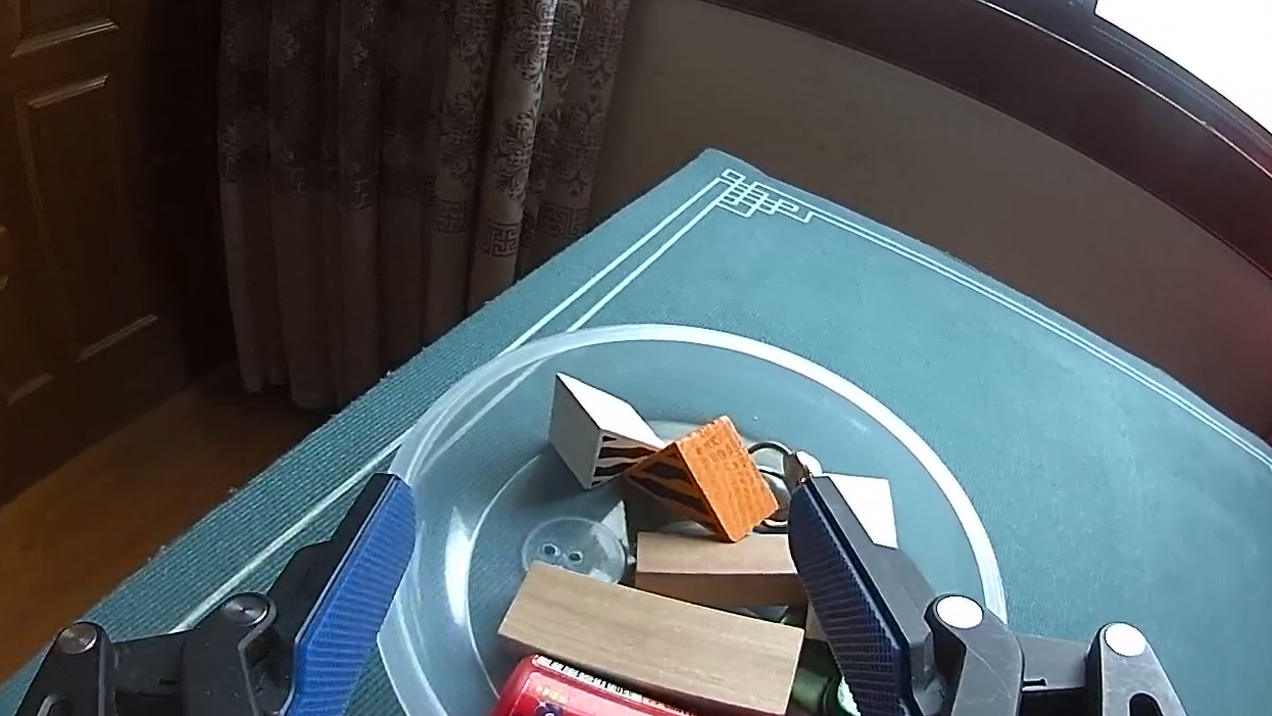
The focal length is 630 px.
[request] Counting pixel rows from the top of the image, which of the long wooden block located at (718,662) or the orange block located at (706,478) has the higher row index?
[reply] the long wooden block
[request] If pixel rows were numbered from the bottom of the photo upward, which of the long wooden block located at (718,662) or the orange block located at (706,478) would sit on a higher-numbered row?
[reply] the orange block
